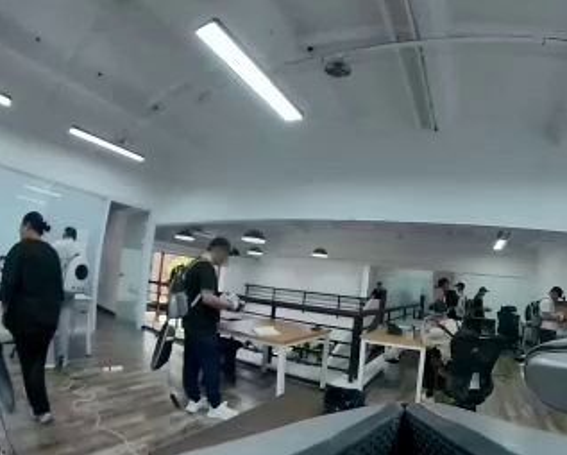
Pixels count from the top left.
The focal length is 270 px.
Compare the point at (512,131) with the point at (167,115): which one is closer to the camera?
the point at (512,131)
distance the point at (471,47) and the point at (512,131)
~1.3 m
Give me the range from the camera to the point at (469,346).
~1.8 m
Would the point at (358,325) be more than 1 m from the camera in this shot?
yep
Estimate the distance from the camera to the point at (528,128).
~2.3 m
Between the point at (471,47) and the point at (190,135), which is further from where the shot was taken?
the point at (190,135)
